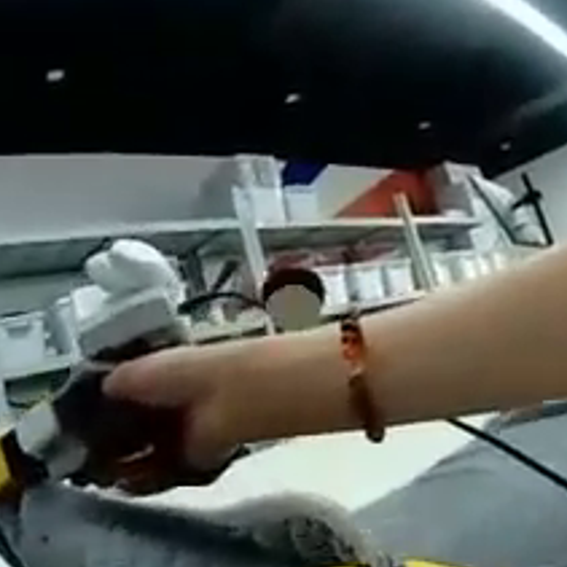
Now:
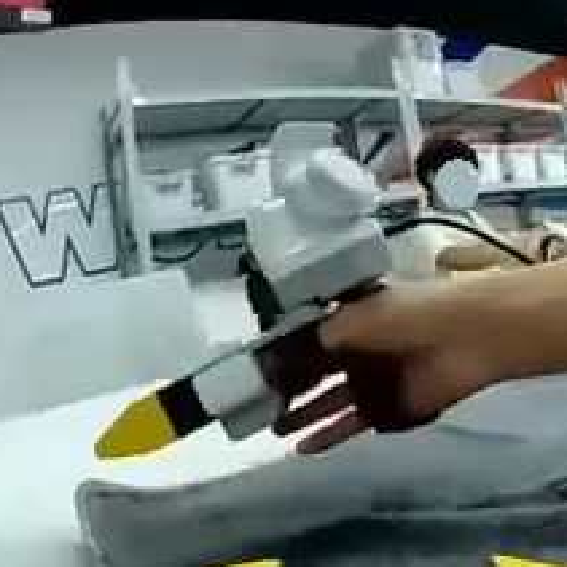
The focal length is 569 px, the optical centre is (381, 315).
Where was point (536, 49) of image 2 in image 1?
[375, 165]
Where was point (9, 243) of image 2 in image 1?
out of view
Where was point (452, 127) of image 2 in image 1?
[297, 252]
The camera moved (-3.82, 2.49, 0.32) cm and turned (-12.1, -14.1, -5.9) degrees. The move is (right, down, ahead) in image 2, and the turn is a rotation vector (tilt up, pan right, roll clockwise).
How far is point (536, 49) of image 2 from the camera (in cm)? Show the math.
Match in image 1: (375, 165)
Lens distortion: too large to triangulate
Depth by eye ≈ 444.4 cm
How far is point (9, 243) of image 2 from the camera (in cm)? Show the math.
Match in image 1: out of view, so can't triangulate
Depth by eye ≈ 216.6 cm
